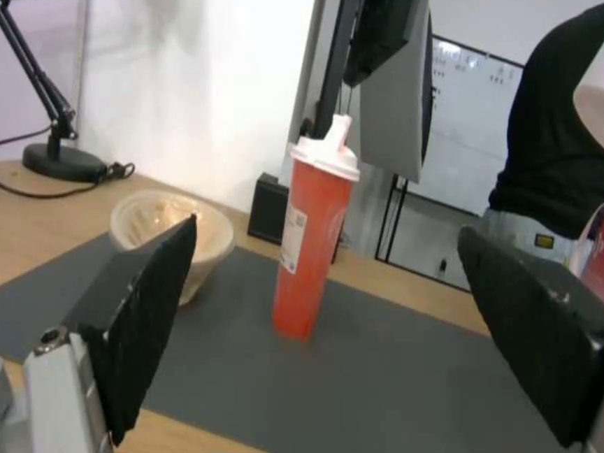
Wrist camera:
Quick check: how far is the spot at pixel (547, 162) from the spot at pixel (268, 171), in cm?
I get 87.9 cm.
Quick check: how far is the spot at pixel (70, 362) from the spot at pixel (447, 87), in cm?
I get 333.2 cm.
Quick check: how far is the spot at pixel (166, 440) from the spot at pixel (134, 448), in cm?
I get 2.3 cm.
